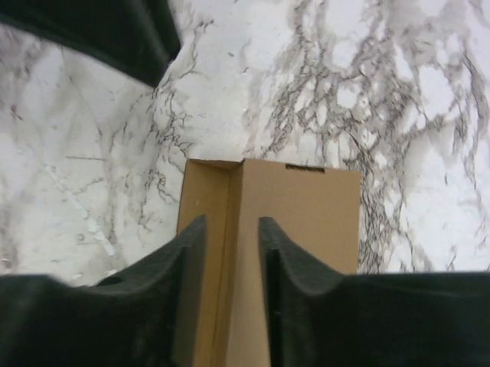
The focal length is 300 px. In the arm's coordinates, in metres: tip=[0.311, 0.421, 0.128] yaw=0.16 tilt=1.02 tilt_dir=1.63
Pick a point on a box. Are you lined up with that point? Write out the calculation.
Box: pixel (314, 202)
Where the gripper would land if lowered vertically: (217, 223)
Offset right in the picture ~ 0.066 m
Offset up in the picture ~ 0.015 m
Picture right, in the arm's axes = (cos(yaw), sin(yaw)) = (cos(0.16), sin(0.16)) = (0.987, 0.159)
Picture up, in the arm's axes = (-sin(yaw), cos(yaw)) = (-0.159, 0.987)
Move = offset right * picture right + offset up * picture up = 0.066 * (0.987, 0.159) + 0.015 * (-0.159, 0.987) = (0.063, 0.025) m
Target = tip + move = (0.311, 0.421) + (0.063, 0.025) = (0.374, 0.446) m
Distance to move = sqrt(0.063**2 + 0.025**2) = 0.068 m
Lined up (within 0.02 m)? 0.068 >= 0.02, so no
